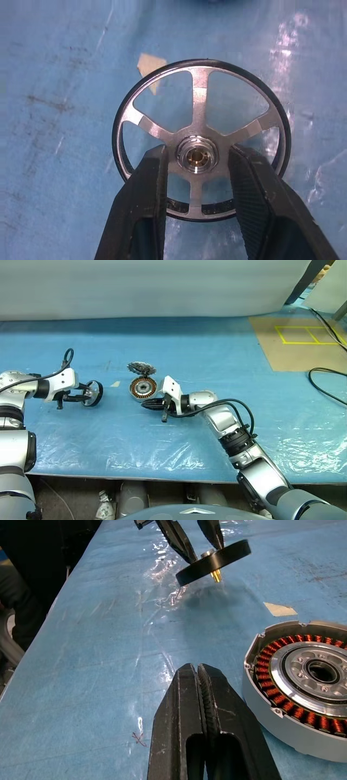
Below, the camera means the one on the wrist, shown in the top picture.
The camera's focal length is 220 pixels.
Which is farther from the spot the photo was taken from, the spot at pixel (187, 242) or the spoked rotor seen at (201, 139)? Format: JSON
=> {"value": "spot at pixel (187, 242)"}
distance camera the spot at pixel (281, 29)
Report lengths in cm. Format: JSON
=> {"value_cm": 14.2}
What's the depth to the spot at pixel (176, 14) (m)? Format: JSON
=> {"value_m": 0.168}
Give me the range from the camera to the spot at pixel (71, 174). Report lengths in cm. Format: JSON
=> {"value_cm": 16.9}
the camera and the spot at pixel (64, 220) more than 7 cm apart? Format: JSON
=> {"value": true}
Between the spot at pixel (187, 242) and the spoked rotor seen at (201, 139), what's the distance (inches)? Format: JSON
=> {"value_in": 2.7}
